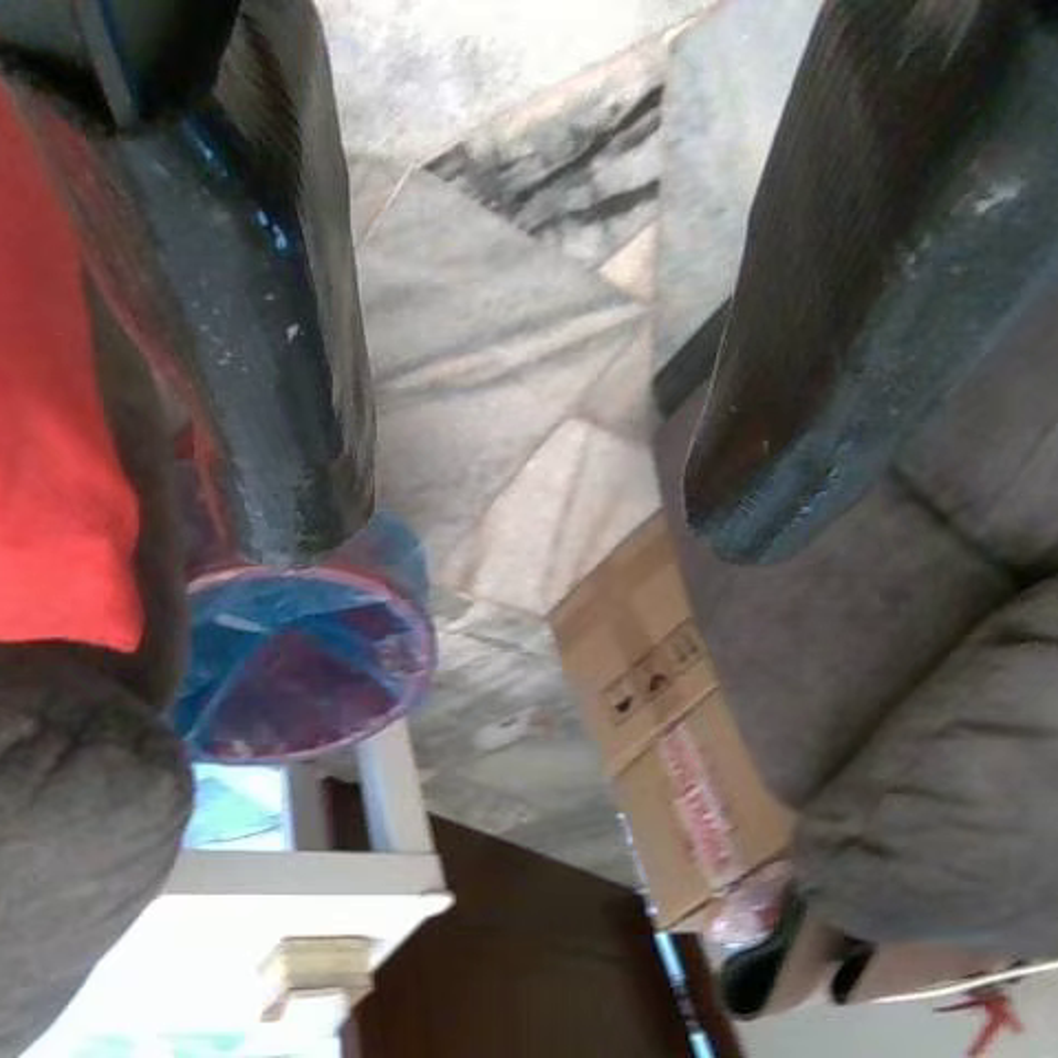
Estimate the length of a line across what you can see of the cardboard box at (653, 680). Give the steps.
Actual size ≈ 41.4 cm
Endpoints: (608, 555), (729, 887)
Size in the image = √((729 - 608)² + (887 - 555)²) = 353 px
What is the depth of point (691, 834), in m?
0.920
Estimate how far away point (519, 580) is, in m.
1.127
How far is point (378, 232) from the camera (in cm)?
76.2
